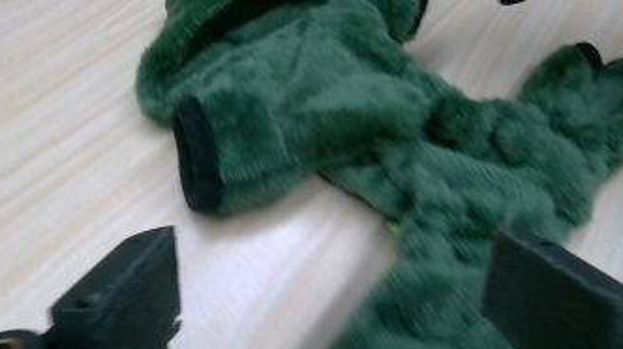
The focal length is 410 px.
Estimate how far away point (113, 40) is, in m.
0.25
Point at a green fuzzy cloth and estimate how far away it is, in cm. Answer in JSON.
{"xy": [289, 91], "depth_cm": 17.9}
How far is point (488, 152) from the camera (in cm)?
19.2
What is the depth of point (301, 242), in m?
0.18
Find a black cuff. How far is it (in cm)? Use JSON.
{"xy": [201, 181], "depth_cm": 17.0}
